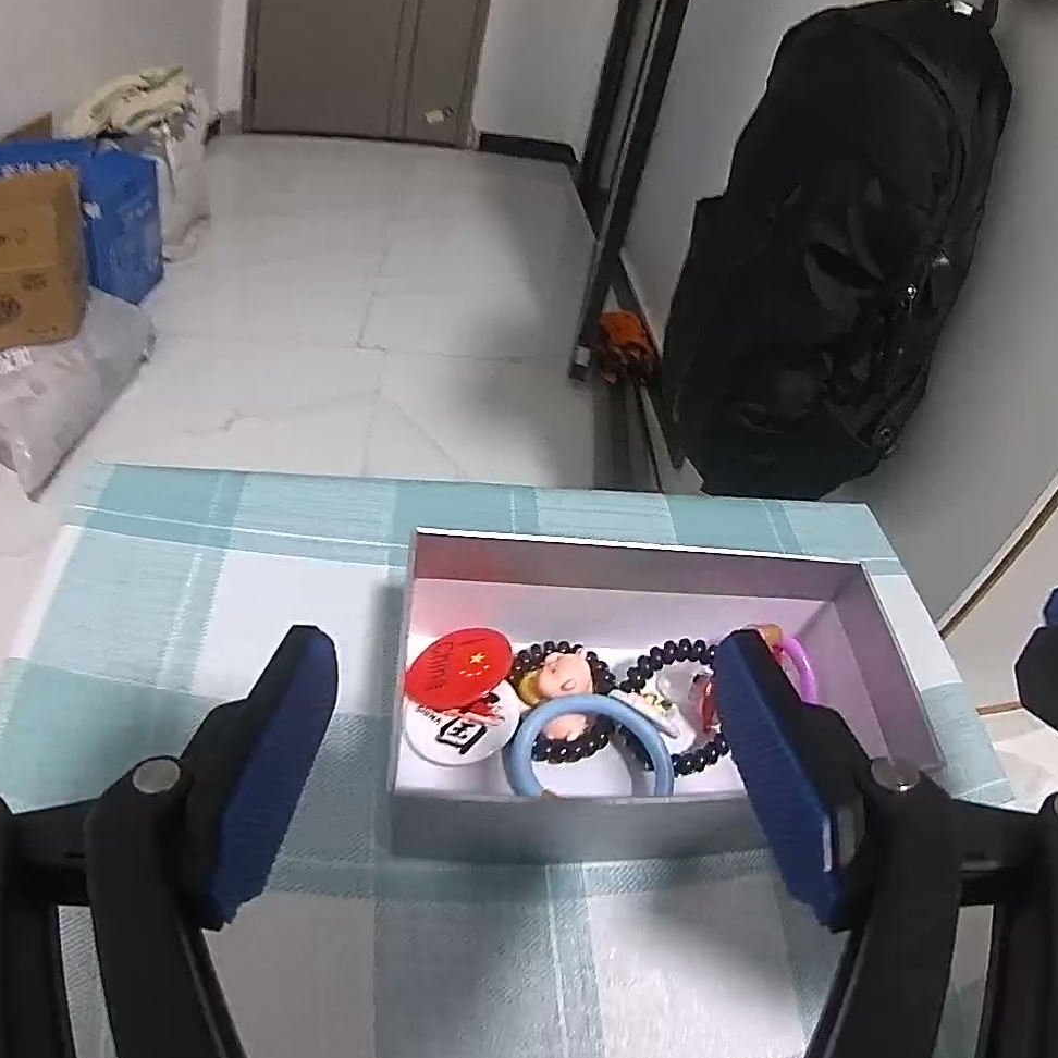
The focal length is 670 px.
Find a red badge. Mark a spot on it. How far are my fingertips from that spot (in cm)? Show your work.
Where the fingertips would meet: at (520, 650), depth ≈ 13.1 cm
Red badge: at (465, 664), depth ≈ 24.4 cm
Ahead = object depth - fingertip depth = 24.4 - 13.1 = 11.3 cm
Right of the fingertips ≈ -2.1 cm
Down from the fingertips ≈ 3.6 cm
Straight-line distance = sqrt(ahead^2 + right^2 + down^2) = sqrt(11.3^2 + (-2.1)^2 + 3.6^2) = 12.0 cm
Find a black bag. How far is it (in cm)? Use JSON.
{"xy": [827, 266], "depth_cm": 42.7}
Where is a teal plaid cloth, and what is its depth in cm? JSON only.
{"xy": [410, 1003], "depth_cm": 15.9}
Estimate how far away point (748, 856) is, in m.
0.212
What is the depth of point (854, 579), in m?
0.252
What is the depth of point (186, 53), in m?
1.607
